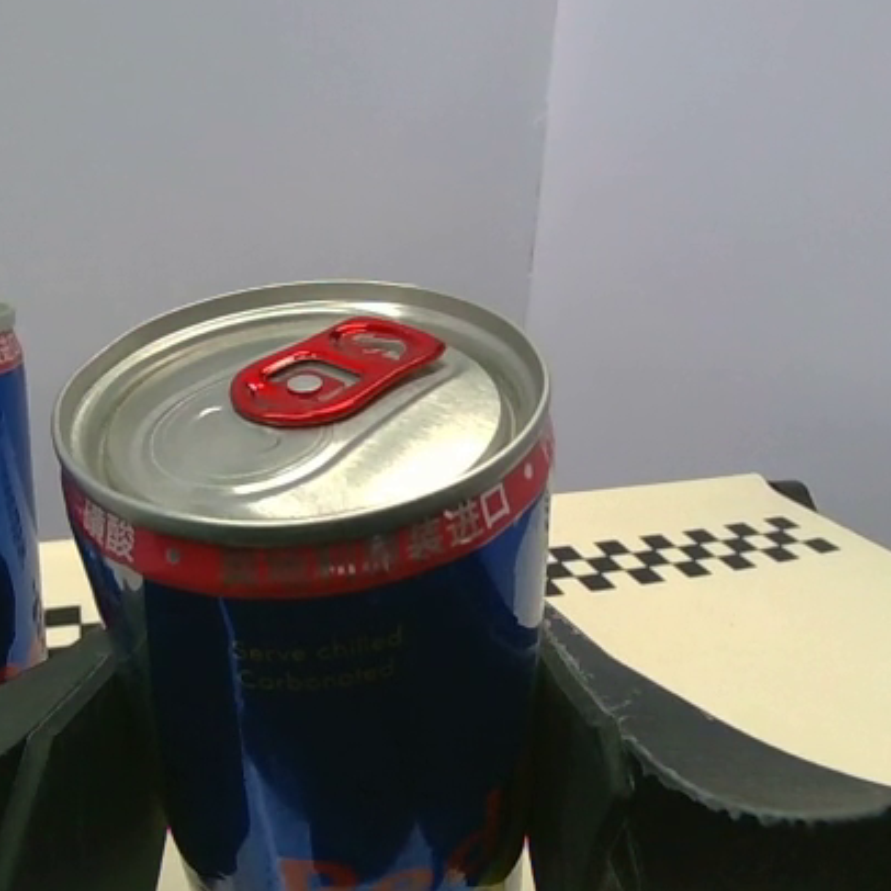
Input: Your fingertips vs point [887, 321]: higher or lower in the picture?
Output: lower
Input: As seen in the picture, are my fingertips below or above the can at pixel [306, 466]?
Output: below
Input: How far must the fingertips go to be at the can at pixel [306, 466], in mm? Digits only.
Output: 74
